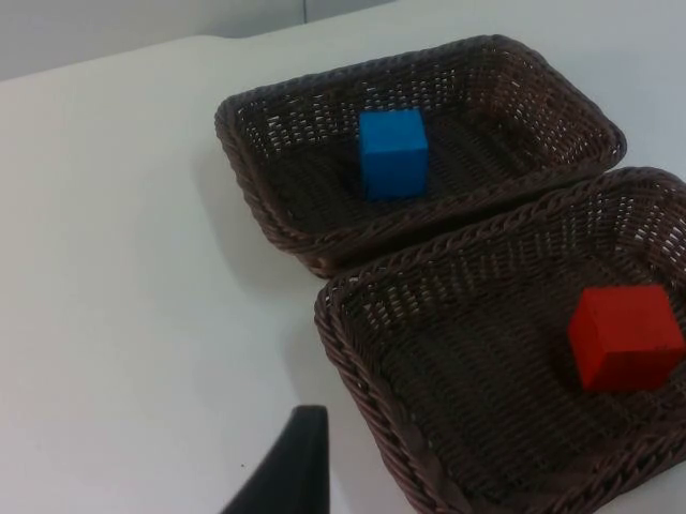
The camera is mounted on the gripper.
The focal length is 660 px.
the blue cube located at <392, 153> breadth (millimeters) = 53
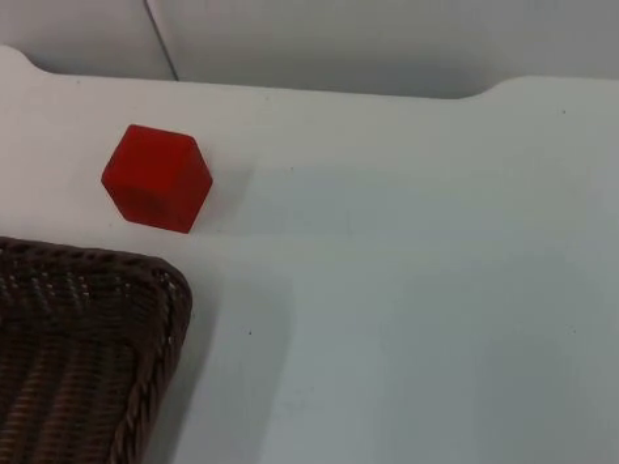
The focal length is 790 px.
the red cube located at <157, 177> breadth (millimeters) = 71
